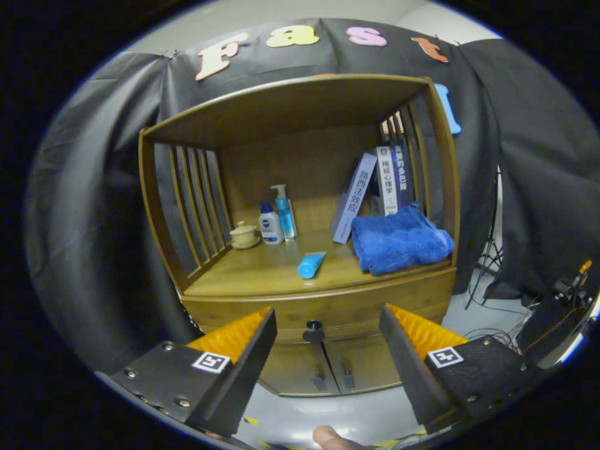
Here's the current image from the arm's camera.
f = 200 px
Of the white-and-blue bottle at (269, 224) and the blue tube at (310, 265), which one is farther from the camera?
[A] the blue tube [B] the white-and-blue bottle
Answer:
B
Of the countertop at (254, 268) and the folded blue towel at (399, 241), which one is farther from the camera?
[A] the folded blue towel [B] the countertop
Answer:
B
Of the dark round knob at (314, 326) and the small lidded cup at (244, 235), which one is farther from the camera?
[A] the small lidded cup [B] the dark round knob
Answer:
A
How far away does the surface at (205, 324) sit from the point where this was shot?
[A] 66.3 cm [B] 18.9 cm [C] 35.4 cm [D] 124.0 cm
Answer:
C
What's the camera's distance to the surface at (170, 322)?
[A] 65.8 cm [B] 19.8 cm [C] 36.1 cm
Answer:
A
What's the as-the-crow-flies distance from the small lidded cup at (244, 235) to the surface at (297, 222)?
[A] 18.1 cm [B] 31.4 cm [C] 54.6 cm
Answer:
A
